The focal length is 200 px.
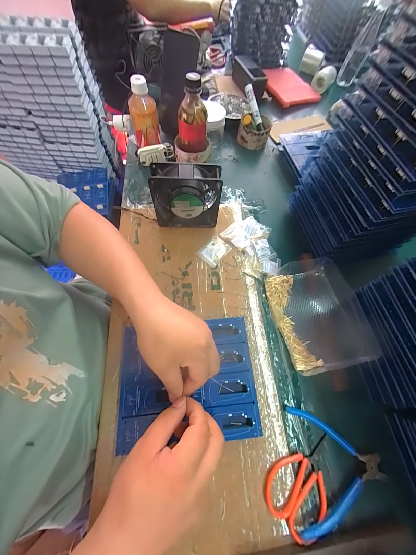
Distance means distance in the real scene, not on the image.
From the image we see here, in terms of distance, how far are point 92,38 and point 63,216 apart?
105.9 cm

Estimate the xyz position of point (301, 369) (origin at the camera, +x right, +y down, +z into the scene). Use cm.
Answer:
(15.0, 14.8, 32.1)

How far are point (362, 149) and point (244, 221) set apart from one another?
0.211 meters

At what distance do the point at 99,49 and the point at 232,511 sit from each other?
144.7 centimetres

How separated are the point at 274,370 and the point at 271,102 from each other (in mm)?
764

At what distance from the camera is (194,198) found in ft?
1.150

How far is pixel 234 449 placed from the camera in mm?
276

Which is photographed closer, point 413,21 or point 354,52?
point 413,21

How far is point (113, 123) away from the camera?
0.654 metres

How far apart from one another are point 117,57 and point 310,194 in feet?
3.343

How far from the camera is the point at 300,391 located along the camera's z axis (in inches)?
12.37

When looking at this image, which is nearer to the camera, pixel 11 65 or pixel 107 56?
pixel 11 65

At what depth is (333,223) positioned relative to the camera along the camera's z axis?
0.351 meters

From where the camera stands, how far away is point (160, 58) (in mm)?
588

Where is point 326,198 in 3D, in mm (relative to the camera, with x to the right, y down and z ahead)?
(215, -143, 362)

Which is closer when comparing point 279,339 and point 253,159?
point 279,339

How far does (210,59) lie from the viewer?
703mm

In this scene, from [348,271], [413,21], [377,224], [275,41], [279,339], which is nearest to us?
[413,21]

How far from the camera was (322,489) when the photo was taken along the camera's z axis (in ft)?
0.865

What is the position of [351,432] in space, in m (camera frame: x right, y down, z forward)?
(0.209, 0.226, 0.292)

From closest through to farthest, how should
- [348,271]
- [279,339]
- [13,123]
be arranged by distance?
[279,339]
[348,271]
[13,123]

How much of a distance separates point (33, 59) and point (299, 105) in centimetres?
71.8

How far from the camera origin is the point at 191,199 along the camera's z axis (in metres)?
0.352
